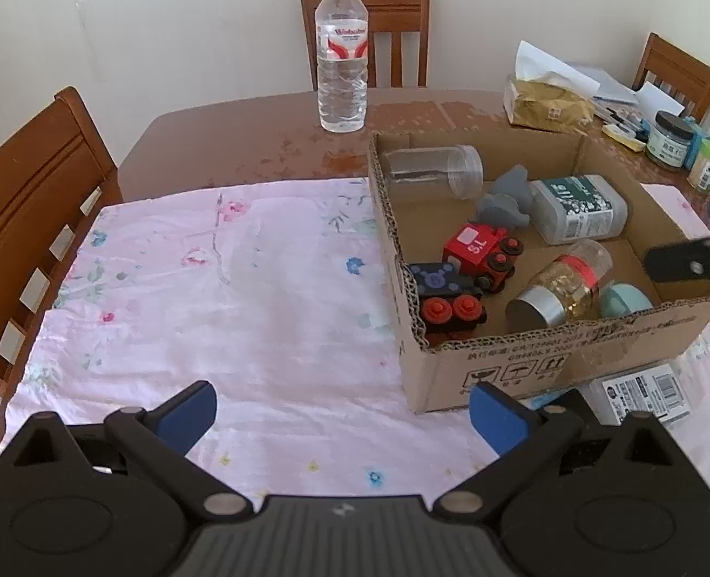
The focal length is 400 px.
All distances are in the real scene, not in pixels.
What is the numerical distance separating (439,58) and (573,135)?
3.286 ft

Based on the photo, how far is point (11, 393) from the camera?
0.247 m

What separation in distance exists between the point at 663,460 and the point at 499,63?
1.464 meters

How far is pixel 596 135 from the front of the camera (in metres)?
0.541

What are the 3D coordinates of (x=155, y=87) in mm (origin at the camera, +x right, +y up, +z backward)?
(-672, 685, -1119)

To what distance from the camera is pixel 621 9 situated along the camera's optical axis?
3.243 feet

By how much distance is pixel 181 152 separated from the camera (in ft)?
1.661

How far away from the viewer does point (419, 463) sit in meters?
0.228

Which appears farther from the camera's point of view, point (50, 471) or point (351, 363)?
point (351, 363)

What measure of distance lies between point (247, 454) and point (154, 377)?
0.094 metres

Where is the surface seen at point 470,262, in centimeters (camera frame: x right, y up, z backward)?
(8.1, 1.9, -27.7)

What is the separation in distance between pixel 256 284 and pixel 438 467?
0.200 meters

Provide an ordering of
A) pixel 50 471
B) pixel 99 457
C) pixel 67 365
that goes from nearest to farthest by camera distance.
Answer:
pixel 50 471 → pixel 99 457 → pixel 67 365

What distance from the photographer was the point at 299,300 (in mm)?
314

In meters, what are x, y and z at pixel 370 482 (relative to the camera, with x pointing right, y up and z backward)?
(0.010, -0.115, -0.220)

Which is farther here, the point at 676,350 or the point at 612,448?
the point at 676,350

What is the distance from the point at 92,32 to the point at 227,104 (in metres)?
0.887

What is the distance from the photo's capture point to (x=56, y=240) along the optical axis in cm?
42.3

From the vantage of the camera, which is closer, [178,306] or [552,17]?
[178,306]

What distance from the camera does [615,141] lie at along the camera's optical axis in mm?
535

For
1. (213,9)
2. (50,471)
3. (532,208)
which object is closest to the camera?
(50,471)

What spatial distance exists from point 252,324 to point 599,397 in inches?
10.35

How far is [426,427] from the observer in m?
0.244
